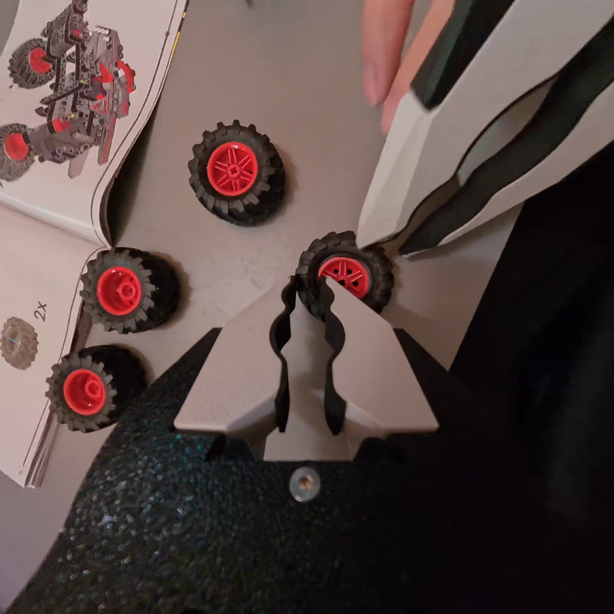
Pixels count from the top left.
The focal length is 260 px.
1. depth of the open instruction booklet @ column 66, row 83
Reply in plain English.
18.2 cm from the camera.
2. Which sits in front relative to the camera, the spot at column 290, row 291 or the small wheel @ column 345, row 271? Reply in plain English.
The spot at column 290, row 291 is nearer.
3. Camera-wise, the spot at column 275, row 82 or the spot at column 323, row 282, which is closer? Reply in plain English.
I'd say the spot at column 323, row 282.
4. Which sits further from the lens, the grey table @ column 265, row 66 or the spot at column 243, row 403? Reply in plain English.
That's the grey table @ column 265, row 66.
5. Which lies at a shorter distance from the camera: the spot at column 283, row 102 or the spot at column 388, row 433? Reply in plain English.
It's the spot at column 388, row 433.
6. Compute the depth of the spot at column 487, row 345 in camera coordinates. Reply in plain English.
The spot at column 487, row 345 sits about 20.6 cm away.
